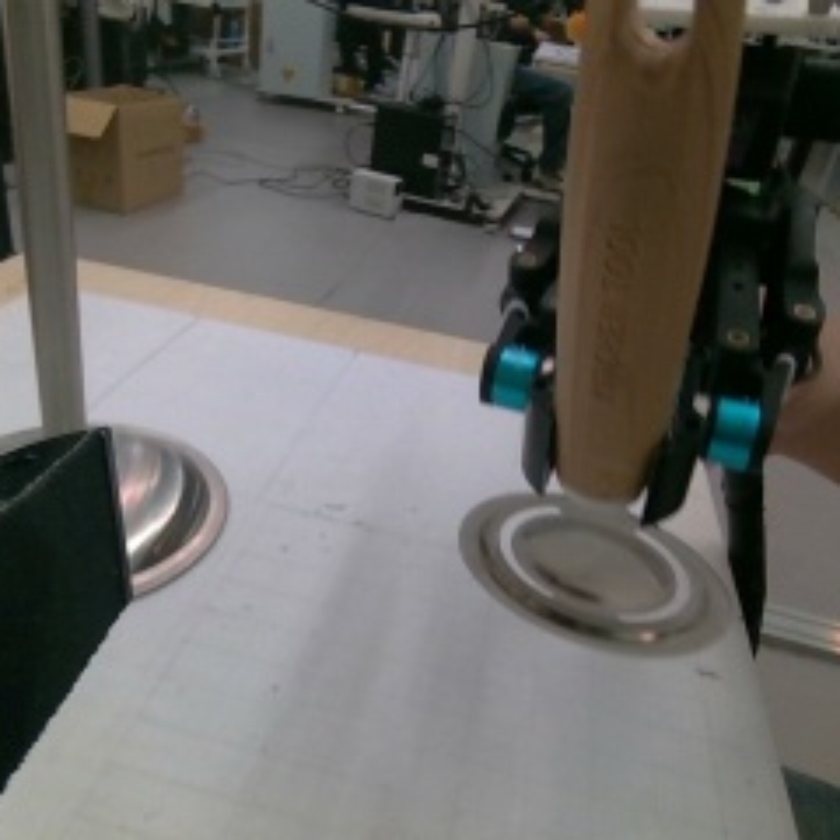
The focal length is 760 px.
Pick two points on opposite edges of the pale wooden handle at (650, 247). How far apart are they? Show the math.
True size ≈ 2.3 cm
Opposite edges: (566, 238), (705, 254)
Size in the image = sqrt((705 - 566)^2 + (254 - 238)^2) = 140 px
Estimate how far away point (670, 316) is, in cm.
13.4
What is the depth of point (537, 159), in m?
3.92
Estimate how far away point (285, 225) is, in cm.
274.0
